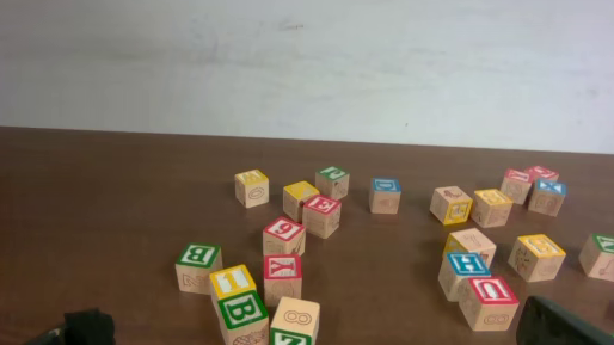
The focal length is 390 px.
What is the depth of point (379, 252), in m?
0.389
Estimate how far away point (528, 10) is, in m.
0.522
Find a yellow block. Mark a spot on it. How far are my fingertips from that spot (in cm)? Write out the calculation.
Where the fingertips would meet: pixel (300, 328), depth ~ 9.5 cm
Yellow block: pixel (233, 283), depth ~ 30.2 cm
Ahead = object depth - fingertip depth = 30.2 - 9.5 = 20.7 cm
Right of the fingertips ~ -5.4 cm
Down from the fingertips ~ 3.8 cm
Total distance = sqrt(ahead**2 + right**2 + down**2) = sqrt(20.7**2 + (-5.4)**2 + 3.8**2) = 21.7 cm
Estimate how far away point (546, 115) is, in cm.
59.6
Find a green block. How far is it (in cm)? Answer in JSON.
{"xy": [292, 344], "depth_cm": 27.0}
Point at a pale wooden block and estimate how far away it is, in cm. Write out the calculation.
Location: (607, 254)
Opposite edges: (604, 278), (612, 236)
Size in pixels = sqrt((612 - 604)**2 + (278 - 236)**2) = 43 px
Physical size ~ 4.1 cm
Depth = focal length * physical size / size in pixels = 390 * 4.1 / 43 = 37.2 cm
